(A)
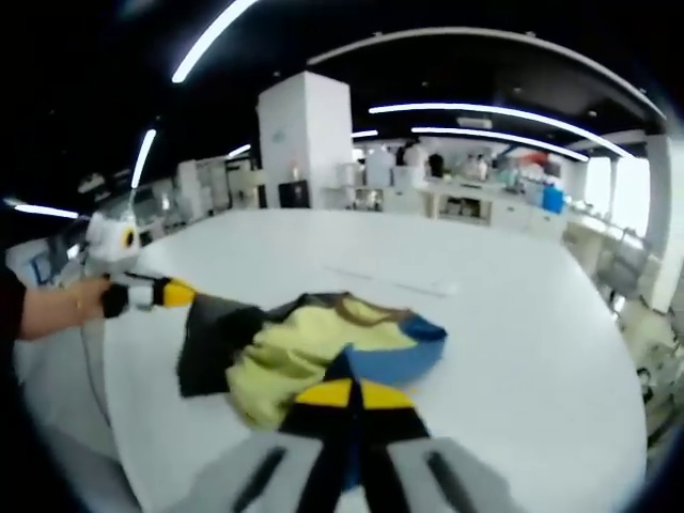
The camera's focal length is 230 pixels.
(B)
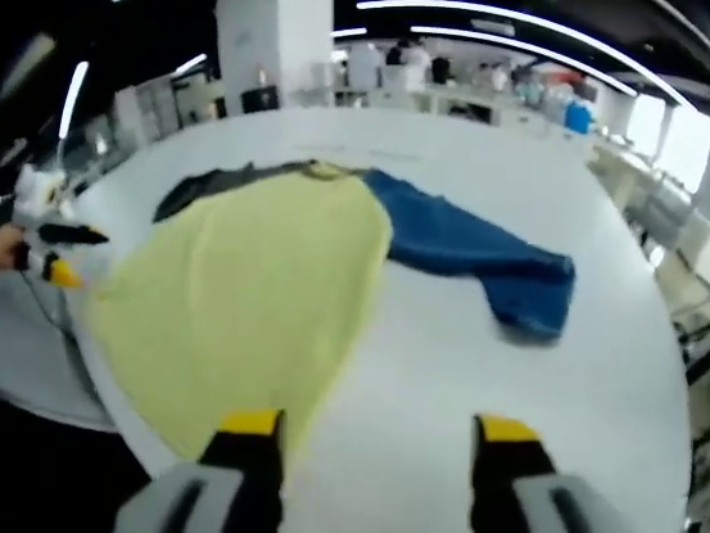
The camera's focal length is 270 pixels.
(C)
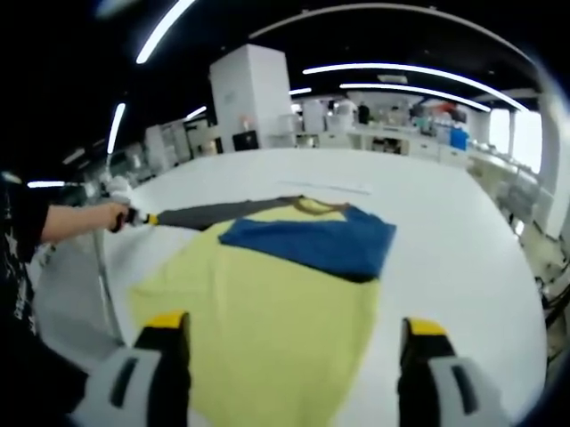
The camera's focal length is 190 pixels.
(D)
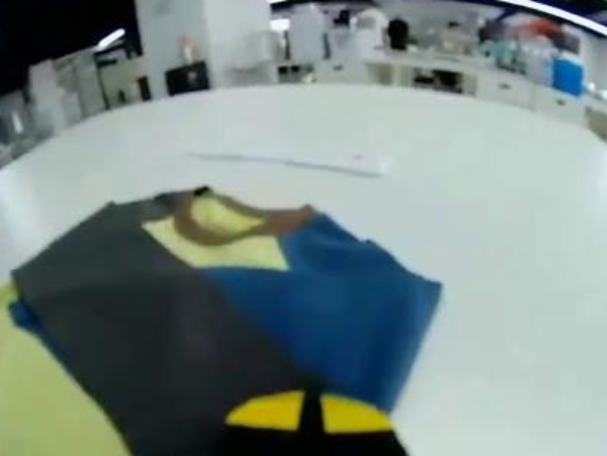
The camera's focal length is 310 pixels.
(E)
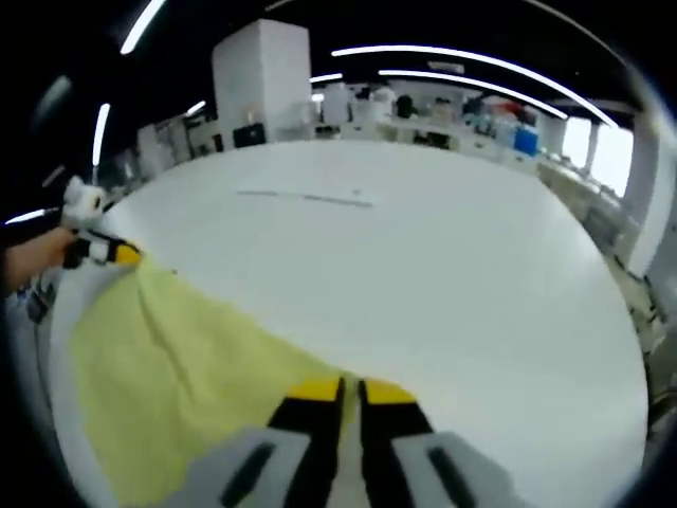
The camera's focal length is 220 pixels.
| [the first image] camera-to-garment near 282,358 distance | 217 mm |
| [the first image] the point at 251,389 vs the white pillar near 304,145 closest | the point at 251,389 |
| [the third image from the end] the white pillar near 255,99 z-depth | 2476 mm |
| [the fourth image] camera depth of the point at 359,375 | 123 mm |
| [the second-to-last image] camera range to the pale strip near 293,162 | 341 mm |
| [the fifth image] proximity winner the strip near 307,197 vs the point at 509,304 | the point at 509,304 |
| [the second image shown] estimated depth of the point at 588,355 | 158 mm |
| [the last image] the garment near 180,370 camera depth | 109 mm |
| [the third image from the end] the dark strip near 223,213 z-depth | 436 mm |
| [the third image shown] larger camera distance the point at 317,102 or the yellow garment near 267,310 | the point at 317,102 |
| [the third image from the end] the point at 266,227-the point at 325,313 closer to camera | the point at 325,313 |
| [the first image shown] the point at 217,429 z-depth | 180 mm |
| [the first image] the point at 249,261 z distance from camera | 618 mm |
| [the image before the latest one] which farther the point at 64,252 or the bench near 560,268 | the point at 64,252 |
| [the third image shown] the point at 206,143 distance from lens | 5047 mm |
